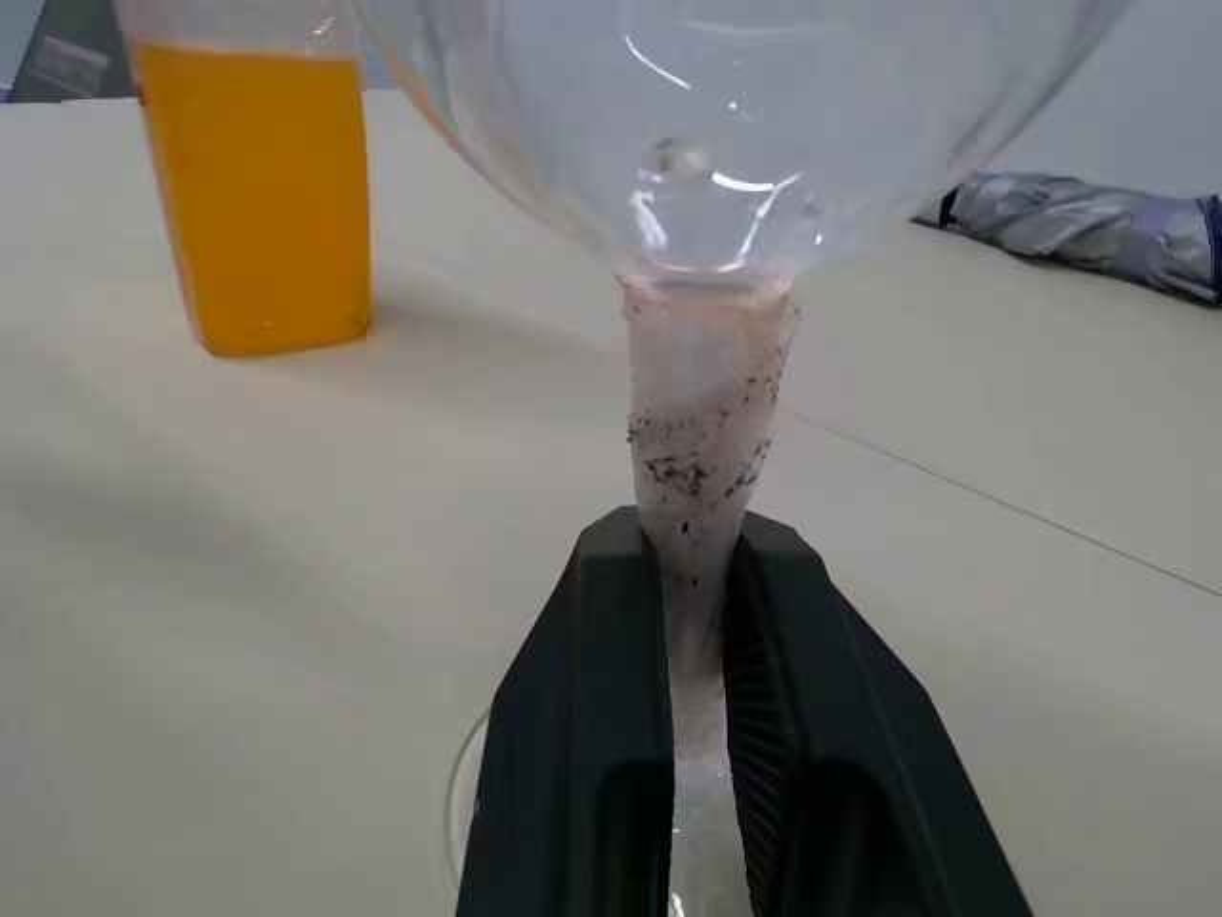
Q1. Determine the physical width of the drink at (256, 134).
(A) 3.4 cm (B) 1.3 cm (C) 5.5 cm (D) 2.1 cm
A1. (C) 5.5 cm

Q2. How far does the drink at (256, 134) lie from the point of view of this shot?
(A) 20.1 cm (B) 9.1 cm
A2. (A) 20.1 cm

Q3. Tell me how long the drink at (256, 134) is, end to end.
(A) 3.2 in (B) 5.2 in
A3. (A) 3.2 in

